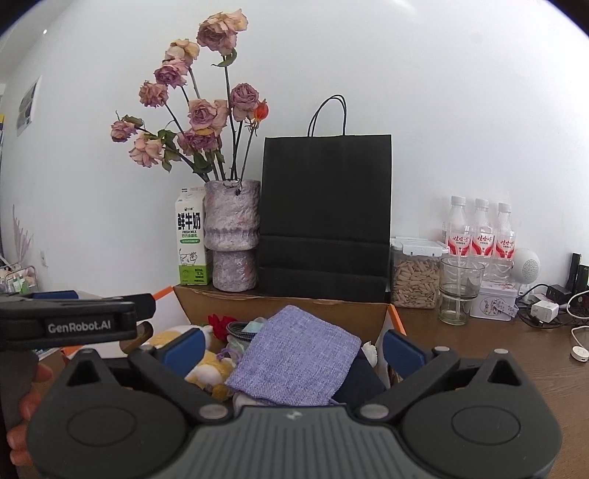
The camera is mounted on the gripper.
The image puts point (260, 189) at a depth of 591 mm.
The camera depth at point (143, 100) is 451 mm.
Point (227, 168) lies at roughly 546 mm from the camera.
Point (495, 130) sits 458 mm from the camera.
